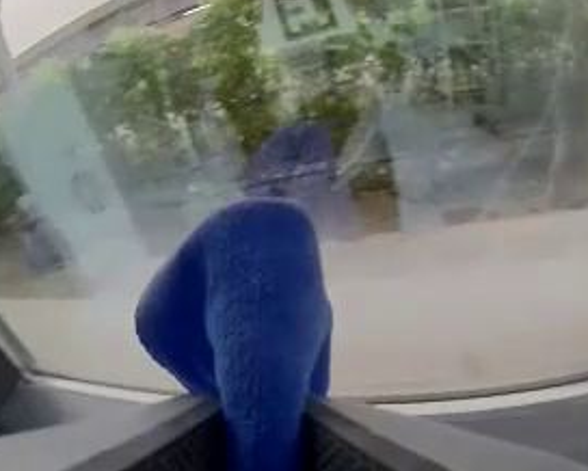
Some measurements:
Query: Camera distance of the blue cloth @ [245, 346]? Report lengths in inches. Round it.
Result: Depth: 4 inches.
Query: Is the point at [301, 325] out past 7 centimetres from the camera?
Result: yes
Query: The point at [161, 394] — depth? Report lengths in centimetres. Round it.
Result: Close to 31 centimetres.
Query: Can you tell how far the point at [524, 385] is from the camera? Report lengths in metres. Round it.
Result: Approximately 0.22 metres.
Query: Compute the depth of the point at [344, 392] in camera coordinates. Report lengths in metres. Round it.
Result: Depth: 0.27 metres.
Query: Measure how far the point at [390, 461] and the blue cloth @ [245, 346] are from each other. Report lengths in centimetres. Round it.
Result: My estimate is 5 centimetres.
